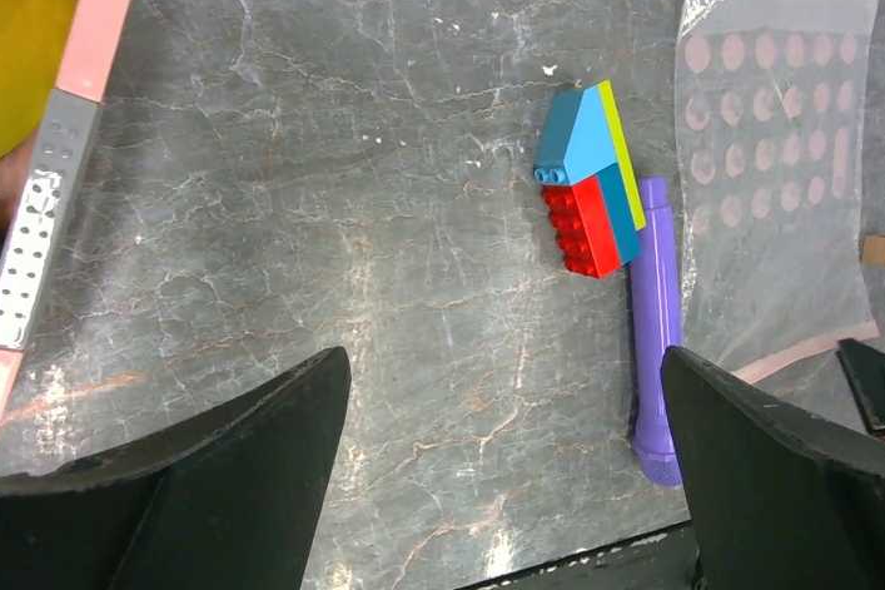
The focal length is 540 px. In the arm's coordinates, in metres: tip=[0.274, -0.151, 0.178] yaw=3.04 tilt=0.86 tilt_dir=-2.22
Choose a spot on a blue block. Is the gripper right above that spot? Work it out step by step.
Blue block: at (575, 152)
Where the gripper would land: (346, 277)
Error right in the picture ≈ 0.128 m
Error up in the picture ≈ 0.067 m
Picture right, in the arm's axes = (cos(yaw), sin(yaw)) = (cos(3.04), sin(3.04)) = (-0.995, 0.101)
Picture up, in the arm's axes = (-sin(yaw), cos(yaw)) = (-0.101, -0.995)
Move = error right × picture right + error up × picture up = 0.128 × (-0.995, 0.101) + 0.067 × (-0.101, -0.995) = (-0.134, -0.054) m
Goal = tip + move = (0.274, -0.151) + (-0.134, -0.054) = (0.140, -0.205) m
Length of the move = √((-0.134)² + (-0.054)²) = 0.144 m
Lined up (within 0.02 m)? 0.144 ≥ 0.02, so no
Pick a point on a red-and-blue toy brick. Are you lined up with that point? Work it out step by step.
Red-and-blue toy brick: at (578, 217)
Where the gripper would land: (346, 277)
Error right in the picture ≈ 0.134 m
Error up in the picture ≈ 0.030 m
Picture right, in the arm's axes = (cos(yaw), sin(yaw)) = (cos(3.04), sin(3.04)) = (-0.995, 0.101)
Picture up, in the arm's axes = (-sin(yaw), cos(yaw)) = (-0.101, -0.995)
Move = error right × picture right + error up × picture up = 0.134 × (-0.995, 0.101) + 0.030 × (-0.101, -0.995) = (-0.136, -0.016) m
Goal = tip + move = (0.274, -0.151) + (-0.136, -0.016) = (0.138, -0.167) m
Length of the move = √((-0.136)² + (-0.016)²) = 0.137 m
Lined up (within 0.02 m)? 0.137 ≥ 0.02, so no
